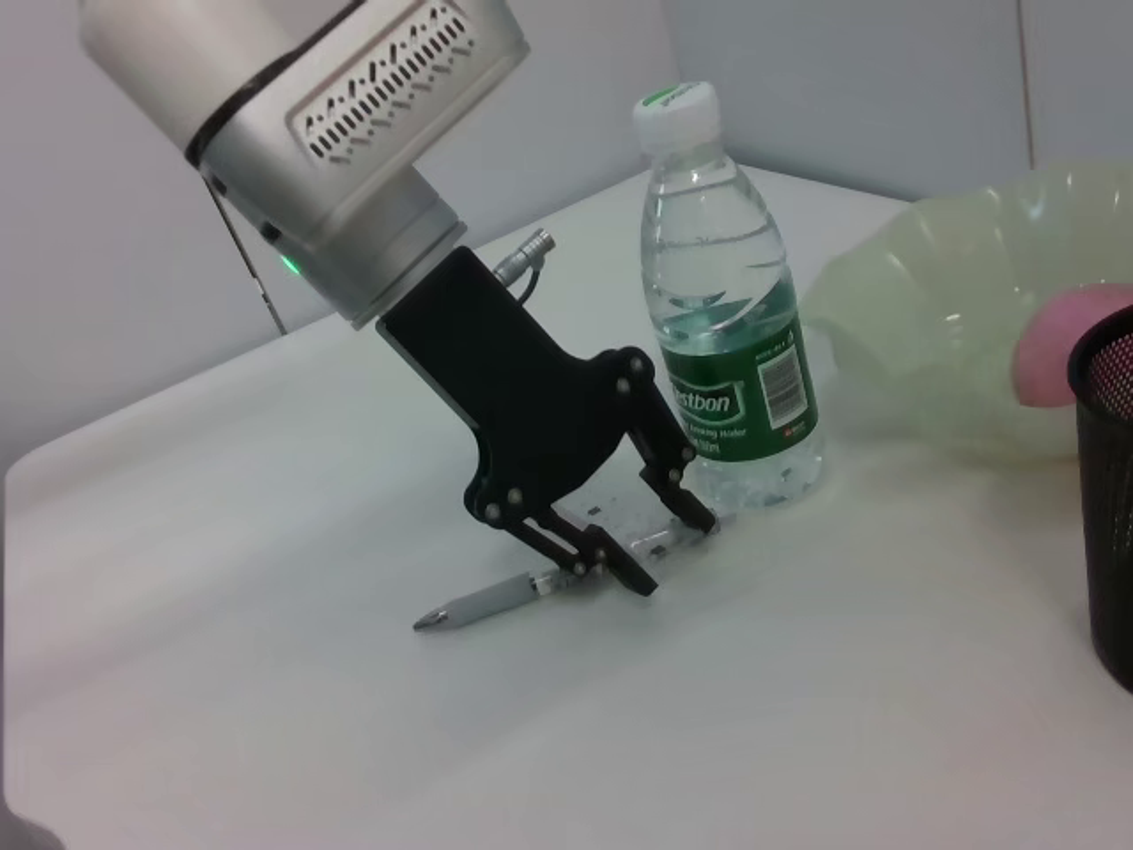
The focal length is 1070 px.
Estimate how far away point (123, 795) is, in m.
0.430
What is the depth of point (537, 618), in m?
0.450
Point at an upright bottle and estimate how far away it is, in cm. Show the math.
Location: (724, 319)
Edge pixels: (669, 88), (772, 504)
Apparent size = sqrt((772 - 669)**2 + (504 - 88)**2) = 429 px
True size ~ 17.9 cm
Distance from the camera = focal length * true size / apparent size = 1070 * 17.9 / 429 = 44.6 cm
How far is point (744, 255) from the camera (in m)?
0.412
